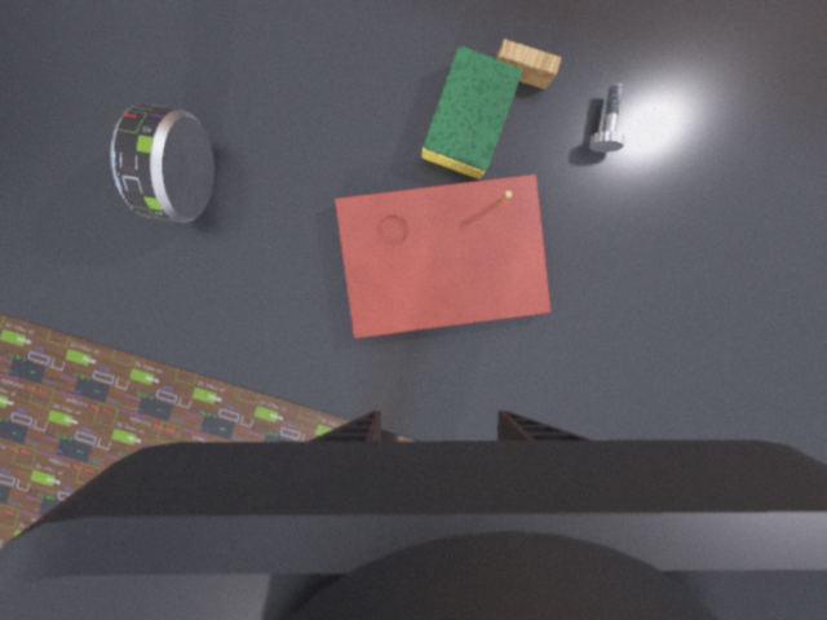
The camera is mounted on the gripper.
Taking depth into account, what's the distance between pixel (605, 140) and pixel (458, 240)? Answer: About 15.3 cm.
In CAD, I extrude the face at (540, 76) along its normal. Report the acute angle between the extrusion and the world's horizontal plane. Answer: About 1°.
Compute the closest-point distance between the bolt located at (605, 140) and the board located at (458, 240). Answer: About 5.8 cm.
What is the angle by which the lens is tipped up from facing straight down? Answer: About 4°.
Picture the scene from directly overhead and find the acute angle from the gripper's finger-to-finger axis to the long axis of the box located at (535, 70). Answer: About 16°.
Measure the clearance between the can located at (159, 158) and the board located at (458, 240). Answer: About 11.1 cm.
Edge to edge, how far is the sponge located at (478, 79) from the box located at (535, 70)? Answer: About 0.5 cm.
